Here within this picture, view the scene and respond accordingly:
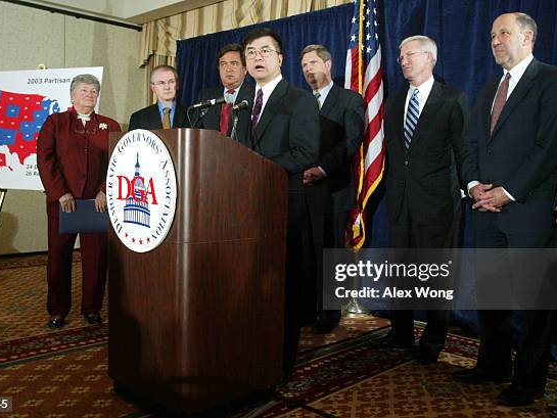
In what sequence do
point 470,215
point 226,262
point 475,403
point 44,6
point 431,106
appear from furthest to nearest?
point 44,6 → point 470,215 → point 431,106 → point 475,403 → point 226,262

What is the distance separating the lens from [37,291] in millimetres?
4233

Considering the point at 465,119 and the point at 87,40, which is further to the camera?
the point at 87,40

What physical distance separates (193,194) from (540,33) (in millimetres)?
2554

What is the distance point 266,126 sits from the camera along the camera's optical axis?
2298mm

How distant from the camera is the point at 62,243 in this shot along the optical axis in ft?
10.7

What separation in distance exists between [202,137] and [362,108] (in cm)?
204

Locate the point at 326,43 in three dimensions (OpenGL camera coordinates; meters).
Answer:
(0.40, 1.37, -4.52)

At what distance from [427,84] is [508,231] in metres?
1.00

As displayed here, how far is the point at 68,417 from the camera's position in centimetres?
197

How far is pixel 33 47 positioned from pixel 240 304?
5302 millimetres

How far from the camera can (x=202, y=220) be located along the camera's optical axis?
1.74 meters

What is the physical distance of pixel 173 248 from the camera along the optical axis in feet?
5.71

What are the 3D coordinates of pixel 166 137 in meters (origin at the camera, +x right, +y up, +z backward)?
(-0.36, 0.23, -1.75)

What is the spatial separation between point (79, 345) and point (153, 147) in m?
1.57

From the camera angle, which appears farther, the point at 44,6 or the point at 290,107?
the point at 44,6

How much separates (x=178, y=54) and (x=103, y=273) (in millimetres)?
3335

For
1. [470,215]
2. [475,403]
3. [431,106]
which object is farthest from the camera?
[470,215]

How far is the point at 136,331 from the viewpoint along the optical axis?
190cm

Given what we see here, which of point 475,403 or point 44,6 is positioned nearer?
point 475,403

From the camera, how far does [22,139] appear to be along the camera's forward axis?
12.8 feet

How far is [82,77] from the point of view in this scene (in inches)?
130

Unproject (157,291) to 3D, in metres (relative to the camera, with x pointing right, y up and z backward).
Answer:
(-0.40, -0.28, -1.80)
